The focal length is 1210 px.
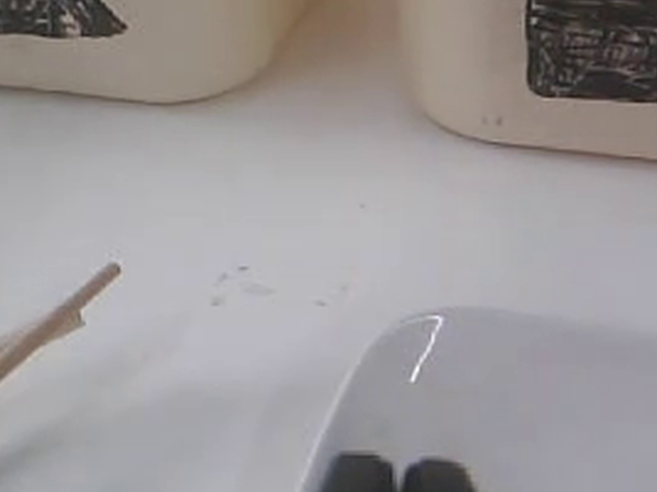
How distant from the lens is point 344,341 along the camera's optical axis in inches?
15.53

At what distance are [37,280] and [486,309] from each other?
0.157m

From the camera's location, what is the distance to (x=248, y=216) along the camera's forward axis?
0.455m

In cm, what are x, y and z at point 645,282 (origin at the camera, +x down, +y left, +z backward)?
(1.3, -10.9, -41.0)

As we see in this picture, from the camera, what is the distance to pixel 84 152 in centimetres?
49.7

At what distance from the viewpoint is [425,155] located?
1.584ft

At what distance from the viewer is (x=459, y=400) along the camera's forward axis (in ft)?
1.209

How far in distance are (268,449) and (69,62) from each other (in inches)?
8.94

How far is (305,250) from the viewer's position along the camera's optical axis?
43.6 cm

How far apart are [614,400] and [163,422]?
0.449ft

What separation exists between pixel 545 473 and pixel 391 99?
0.221 meters

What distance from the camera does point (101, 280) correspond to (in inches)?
15.35

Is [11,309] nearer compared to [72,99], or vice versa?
[11,309]

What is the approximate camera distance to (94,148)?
19.68 inches

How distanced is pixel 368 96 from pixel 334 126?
2.7cm

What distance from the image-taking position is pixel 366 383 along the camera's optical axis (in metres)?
0.371

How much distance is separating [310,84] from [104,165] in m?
0.102

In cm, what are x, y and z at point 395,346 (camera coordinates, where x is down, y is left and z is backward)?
(3.2, -2.1, -38.2)

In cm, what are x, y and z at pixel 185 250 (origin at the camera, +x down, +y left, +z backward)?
(0.2, 5.2, -44.0)
